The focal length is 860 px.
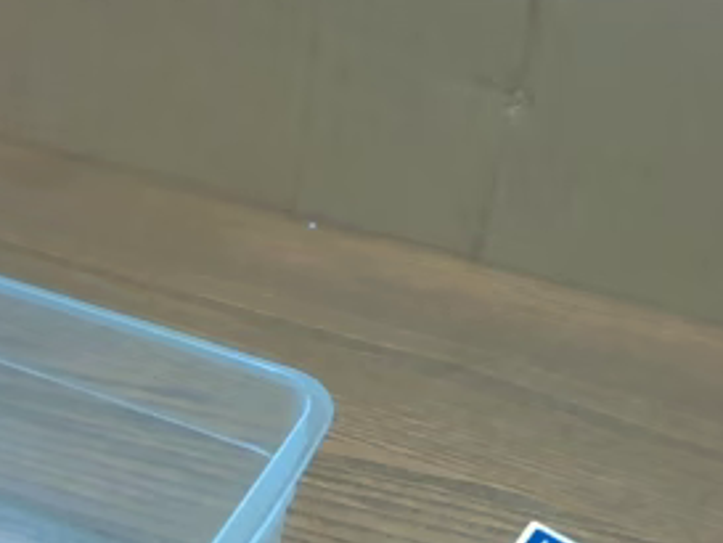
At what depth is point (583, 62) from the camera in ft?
1.853

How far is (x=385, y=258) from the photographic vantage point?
0.624 meters

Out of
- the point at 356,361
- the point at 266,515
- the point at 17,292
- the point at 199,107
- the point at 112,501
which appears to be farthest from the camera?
the point at 199,107

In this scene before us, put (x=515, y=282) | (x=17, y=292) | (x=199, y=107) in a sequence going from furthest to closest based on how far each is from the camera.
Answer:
(x=199, y=107)
(x=515, y=282)
(x=17, y=292)

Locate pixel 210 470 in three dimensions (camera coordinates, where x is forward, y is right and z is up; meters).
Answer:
(0.313, -0.054, -0.072)

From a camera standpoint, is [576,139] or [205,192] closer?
[576,139]

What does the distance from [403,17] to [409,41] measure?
1.6cm

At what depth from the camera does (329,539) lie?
36.2 cm

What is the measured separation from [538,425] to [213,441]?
0.696 ft

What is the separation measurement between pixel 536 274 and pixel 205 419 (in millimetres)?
376

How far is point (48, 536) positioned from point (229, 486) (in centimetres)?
8.6

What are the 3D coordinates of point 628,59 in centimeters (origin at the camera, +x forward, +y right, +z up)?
(55.5, 17.5, 13.8)

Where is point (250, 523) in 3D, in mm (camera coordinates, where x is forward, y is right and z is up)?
(220, -28, -64)

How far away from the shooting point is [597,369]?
1.707 feet

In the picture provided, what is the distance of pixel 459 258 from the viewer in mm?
642

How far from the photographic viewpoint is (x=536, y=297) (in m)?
0.603

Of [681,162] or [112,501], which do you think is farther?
[681,162]

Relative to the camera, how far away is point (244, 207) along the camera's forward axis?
0.675 m

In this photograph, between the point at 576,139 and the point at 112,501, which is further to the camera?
the point at 576,139

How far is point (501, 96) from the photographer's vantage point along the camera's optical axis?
0.590 m

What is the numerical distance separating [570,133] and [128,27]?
0.341m

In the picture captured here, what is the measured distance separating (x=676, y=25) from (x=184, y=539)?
0.426 meters

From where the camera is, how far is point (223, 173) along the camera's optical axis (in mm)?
682
